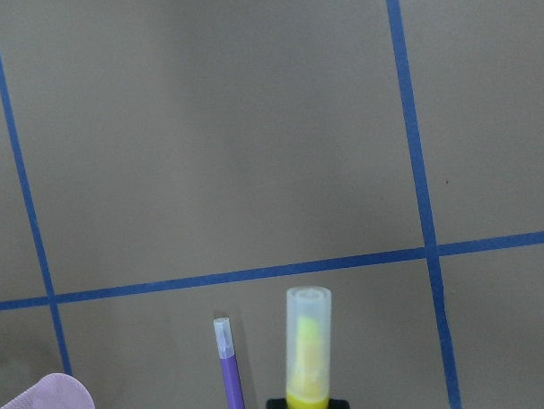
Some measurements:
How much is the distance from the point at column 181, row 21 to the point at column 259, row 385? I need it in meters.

0.357 m

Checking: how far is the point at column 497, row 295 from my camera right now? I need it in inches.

13.8 in

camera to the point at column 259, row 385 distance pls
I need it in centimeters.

40.9 cm

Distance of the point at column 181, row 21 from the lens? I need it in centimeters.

38.4 cm

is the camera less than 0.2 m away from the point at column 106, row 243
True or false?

false

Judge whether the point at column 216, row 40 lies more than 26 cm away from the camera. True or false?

true

